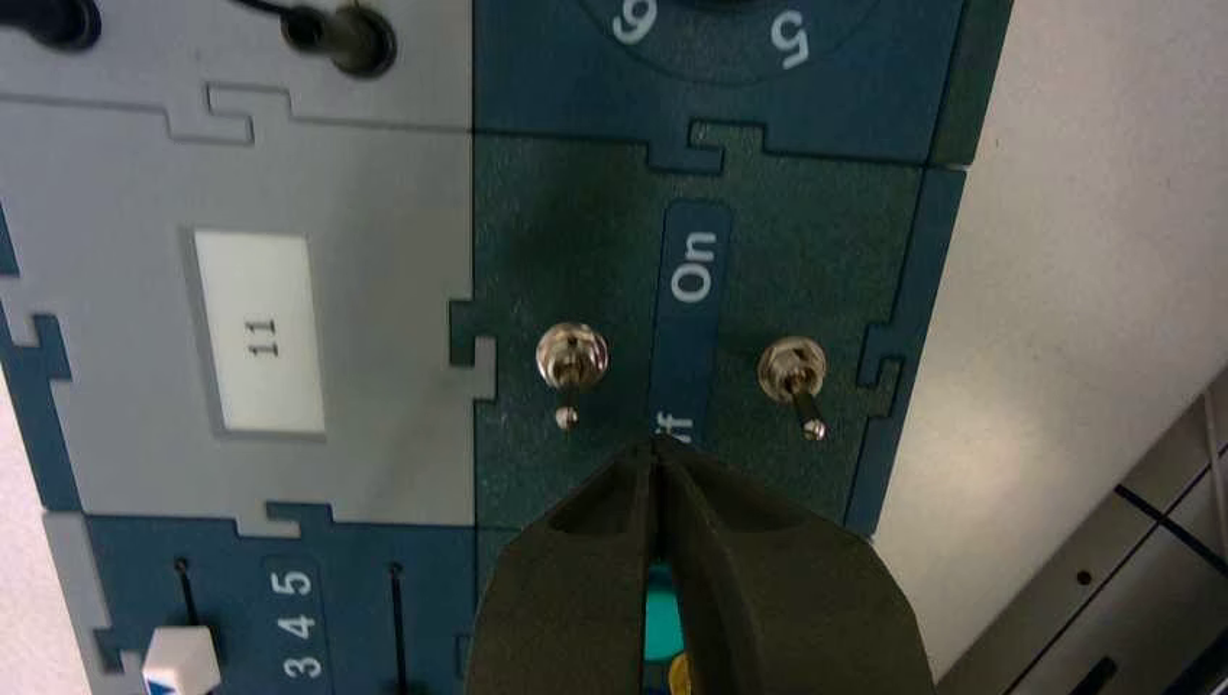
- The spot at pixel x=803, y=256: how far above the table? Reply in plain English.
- Relative to the table, the height of the spot at pixel x=803, y=256 is 8.8 centimetres.
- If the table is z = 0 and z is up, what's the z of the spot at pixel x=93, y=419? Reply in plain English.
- Measured up from the table, the spot at pixel x=93, y=419 is at 8.8 centimetres.
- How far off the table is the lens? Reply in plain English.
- The camera is 23.0 centimetres above the table.
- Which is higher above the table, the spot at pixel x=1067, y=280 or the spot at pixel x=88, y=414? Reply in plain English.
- The one that's higher is the spot at pixel x=88, y=414.
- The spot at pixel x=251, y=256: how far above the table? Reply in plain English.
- Relative to the table, the height of the spot at pixel x=251, y=256 is 8.6 centimetres.
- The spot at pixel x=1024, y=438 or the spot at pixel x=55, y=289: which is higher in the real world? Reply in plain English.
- The one that's higher is the spot at pixel x=55, y=289.
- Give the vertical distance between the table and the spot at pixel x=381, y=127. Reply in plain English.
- Measured up from the table, the spot at pixel x=381, y=127 is at 8.7 centimetres.
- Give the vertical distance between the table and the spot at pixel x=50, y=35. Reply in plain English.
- The spot at pixel x=50, y=35 is 9.1 centimetres above the table.
